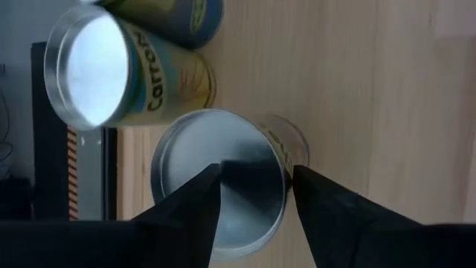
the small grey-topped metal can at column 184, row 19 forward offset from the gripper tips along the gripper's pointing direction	9.0 centimeters.
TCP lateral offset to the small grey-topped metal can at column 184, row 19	5.0 centimeters left.
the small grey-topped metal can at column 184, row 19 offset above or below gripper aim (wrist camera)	7.5 centimeters up.
